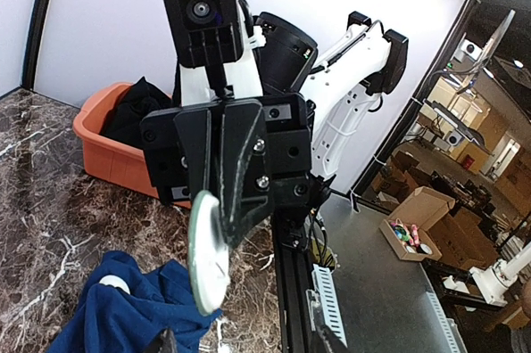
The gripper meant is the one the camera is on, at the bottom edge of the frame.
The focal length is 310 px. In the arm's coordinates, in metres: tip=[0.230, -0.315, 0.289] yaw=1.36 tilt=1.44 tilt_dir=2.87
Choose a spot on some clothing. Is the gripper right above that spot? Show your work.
Clothing: pixel (115, 323)
Spot straight below the gripper: below the image
Offset right in the image ≈ -0.052 m
Offset up in the image ≈ 0.104 m
Image right, in the arm's axes = (cos(yaw), sin(yaw)) = (cos(1.36), sin(1.36)) = (0.209, 0.978)
Image up, in the arm's axes = (-sin(yaw), cos(yaw)) = (-0.978, 0.209)
Move = offset right · image right + offset up · image up = -0.052 · (0.209, 0.978) + 0.104 · (-0.978, 0.209) = (-0.113, -0.029) m
Target = tip + move = (0.230, -0.315) + (-0.113, -0.029) = (0.117, -0.344) m
Length of the move = √((-0.113)² + (-0.029)²) = 0.117 m
Lined up (within 0.02 m)? 0.117 ≥ 0.02, so no
